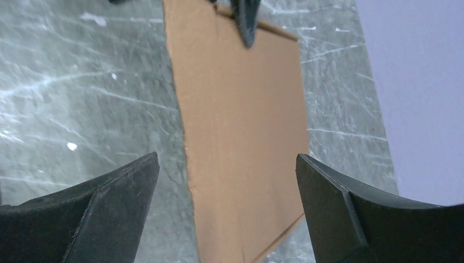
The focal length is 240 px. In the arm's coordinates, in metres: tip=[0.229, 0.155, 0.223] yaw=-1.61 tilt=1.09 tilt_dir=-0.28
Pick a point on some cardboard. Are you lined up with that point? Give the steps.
Cardboard: pixel (239, 87)
Spot straight below the gripper: (199, 162)
Gap right in the picture: about 0.049 m
Gap up in the picture: about 0.082 m
Picture right, in the arm's axes = (cos(yaw), sin(yaw)) = (cos(-1.61), sin(-1.61)) = (-0.039, -0.999)
Picture up, in the arm's axes = (-sin(yaw), cos(yaw)) = (0.999, -0.039)
Move = gap right * picture right + gap up * picture up = 0.049 * (-0.039, -0.999) + 0.082 * (0.999, -0.039) = (0.080, -0.052) m
Goal = tip + move = (0.229, 0.155) + (0.080, -0.052) = (0.309, 0.103) m
Distance to move = sqrt(0.080^2 + (-0.052)^2) = 0.095 m
Lined up (within 0.02 m)? 0.095 >= 0.02, so no
